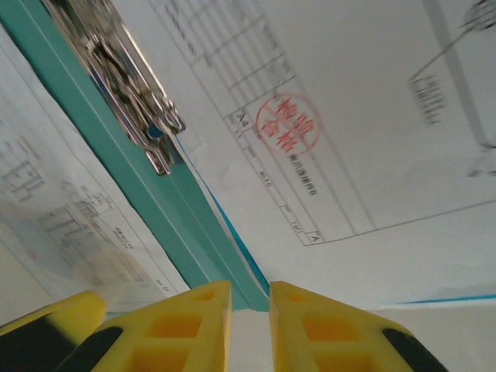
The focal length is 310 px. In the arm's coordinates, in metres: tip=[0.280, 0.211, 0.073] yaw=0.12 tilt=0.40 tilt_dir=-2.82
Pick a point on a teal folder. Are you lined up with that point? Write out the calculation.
Teal folder: pixel (171, 203)
Spot straight below the gripper: (297, 201)
Error right in the image ≈ -0.071 m
Error up in the image ≈ -0.020 m
Image right, in the arm's axes = (cos(yaw), sin(yaw)) = (cos(0.12), sin(0.12)) = (0.993, 0.120)
Image up, in the arm's axes = (-sin(yaw), cos(yaw)) = (-0.120, 0.993)
Move = error right × image right + error up × image up = -0.071 × (0.993, 0.120) + (-0.020) × (-0.120, 0.993) = (-0.068, -0.028) m
Goal = tip + move = (0.280, 0.211) + (-0.068, -0.028) = (0.212, 0.183) m
Distance to move = √((-0.068)² + (-0.028)²) = 0.074 m
Lined up (within 0.02 m)? 0.074 ≥ 0.02, so no
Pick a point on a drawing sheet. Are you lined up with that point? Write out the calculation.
Drawing sheet: pixel (71, 228)
Spot straight below the gripper: (297, 201)
Error right in the image ≈ -0.169 m
Error up in the image ≈ -0.068 m
Image right, in the arm's axes = (cos(yaw), sin(yaw)) = (cos(0.12), sin(0.12)) = (0.993, 0.120)
Image up, in the arm's axes = (-sin(yaw), cos(yaw)) = (-0.120, 0.993)
Move = error right × image right + error up × image up = -0.169 × (0.993, 0.120) + (-0.068) × (-0.120, 0.993) = (-0.160, -0.088) m
Goal = tip + move = (0.280, 0.211) + (-0.160, -0.088) = (0.120, 0.123) m
Distance to move = √((-0.160)² + (-0.088)²) = 0.183 m
Lined up (within 0.02 m)? 0.183 ≥ 0.02, so no
